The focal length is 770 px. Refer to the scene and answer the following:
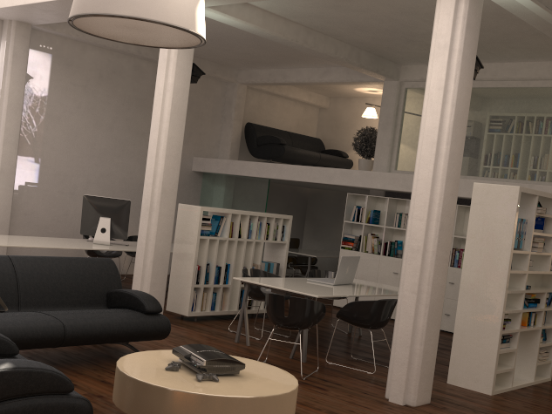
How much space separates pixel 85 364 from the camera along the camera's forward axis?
881 cm

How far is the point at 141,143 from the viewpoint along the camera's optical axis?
1801 cm

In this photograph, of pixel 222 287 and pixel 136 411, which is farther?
pixel 222 287

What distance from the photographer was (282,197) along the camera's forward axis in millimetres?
22138

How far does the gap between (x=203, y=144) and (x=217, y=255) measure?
6935 mm

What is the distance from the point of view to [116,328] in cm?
872

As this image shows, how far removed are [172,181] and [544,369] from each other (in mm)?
6279

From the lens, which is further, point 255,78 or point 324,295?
point 255,78

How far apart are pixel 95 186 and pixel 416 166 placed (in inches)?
390

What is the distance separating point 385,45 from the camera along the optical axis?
14911 mm

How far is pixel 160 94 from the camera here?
11.9 m

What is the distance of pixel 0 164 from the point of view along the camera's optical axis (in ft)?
49.0

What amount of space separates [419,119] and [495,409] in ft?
27.7

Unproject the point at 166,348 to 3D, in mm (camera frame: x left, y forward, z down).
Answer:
(1476, 10293, 1897)

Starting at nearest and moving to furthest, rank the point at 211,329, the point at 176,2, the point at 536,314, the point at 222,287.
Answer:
1. the point at 176,2
2. the point at 536,314
3. the point at 211,329
4. the point at 222,287

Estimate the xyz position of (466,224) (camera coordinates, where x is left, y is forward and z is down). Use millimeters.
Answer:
(-3743, 15311, 346)

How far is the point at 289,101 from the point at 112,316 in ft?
45.7

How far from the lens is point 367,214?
16.5 metres

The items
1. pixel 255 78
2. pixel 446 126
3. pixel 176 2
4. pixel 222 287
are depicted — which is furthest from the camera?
pixel 255 78

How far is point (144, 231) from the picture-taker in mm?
11907

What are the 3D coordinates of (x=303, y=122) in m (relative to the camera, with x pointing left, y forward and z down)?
(-0.78, 22.48, -2.44)

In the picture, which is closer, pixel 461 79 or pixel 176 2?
pixel 176 2

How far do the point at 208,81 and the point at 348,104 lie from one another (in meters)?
4.74
